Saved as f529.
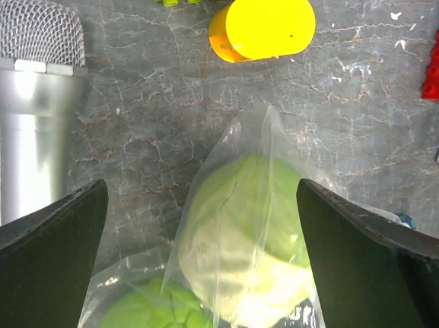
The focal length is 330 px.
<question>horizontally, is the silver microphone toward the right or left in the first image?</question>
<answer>Left.</answer>
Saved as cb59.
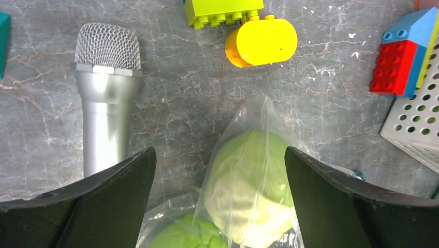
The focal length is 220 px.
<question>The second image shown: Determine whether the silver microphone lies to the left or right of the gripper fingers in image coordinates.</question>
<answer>Left.</answer>
